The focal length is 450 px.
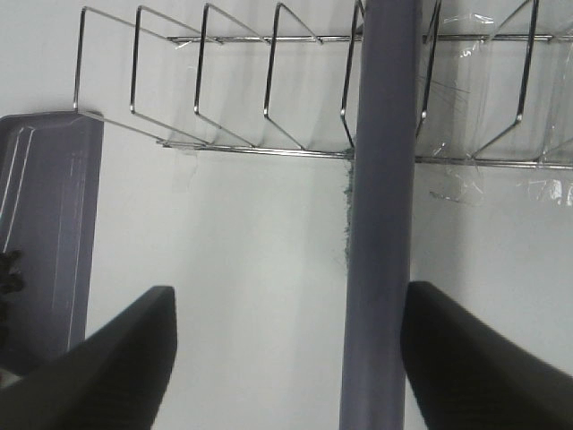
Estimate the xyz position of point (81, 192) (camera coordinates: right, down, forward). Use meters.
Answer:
(-0.167, -0.006, 0.368)

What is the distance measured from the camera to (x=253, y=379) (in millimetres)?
336

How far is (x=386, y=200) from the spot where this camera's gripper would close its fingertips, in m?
0.096

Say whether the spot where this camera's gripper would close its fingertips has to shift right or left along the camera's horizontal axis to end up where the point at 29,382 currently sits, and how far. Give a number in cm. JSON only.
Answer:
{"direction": "left", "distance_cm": 4.2}

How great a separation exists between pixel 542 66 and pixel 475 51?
40 millimetres

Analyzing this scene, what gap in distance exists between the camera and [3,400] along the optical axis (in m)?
0.067

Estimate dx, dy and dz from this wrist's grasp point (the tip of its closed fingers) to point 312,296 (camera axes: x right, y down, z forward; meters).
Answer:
(0.018, 0.038, 0.203)

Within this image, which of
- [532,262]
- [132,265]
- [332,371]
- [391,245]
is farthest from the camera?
[132,265]

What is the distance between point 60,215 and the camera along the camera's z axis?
37.4cm

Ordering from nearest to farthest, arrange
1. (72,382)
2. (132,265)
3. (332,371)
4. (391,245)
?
1. (72,382)
2. (391,245)
3. (332,371)
4. (132,265)

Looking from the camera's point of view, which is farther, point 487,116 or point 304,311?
point 304,311

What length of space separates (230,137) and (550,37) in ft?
0.720

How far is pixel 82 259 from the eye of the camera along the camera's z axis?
1.214 ft

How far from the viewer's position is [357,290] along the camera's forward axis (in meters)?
0.197

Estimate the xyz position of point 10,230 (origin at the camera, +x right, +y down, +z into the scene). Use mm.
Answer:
(-236, 27, 386)

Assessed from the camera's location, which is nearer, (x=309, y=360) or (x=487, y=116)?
(x=487, y=116)

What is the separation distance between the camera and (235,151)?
0.337m

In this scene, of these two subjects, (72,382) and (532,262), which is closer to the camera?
(72,382)

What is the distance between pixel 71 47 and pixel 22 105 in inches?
2.57

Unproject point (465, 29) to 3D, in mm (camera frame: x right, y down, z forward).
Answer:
(115, -110, 292)

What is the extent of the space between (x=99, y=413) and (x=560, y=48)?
314 mm

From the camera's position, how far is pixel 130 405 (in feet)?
0.281

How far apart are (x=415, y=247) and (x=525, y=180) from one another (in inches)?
3.16

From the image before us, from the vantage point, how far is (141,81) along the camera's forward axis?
1.155 feet

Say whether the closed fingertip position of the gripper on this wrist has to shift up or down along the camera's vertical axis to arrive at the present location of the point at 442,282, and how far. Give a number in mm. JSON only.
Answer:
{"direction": "down", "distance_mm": 24}

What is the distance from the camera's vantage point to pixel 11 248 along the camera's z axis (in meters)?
0.387

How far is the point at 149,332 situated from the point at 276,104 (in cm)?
25.2
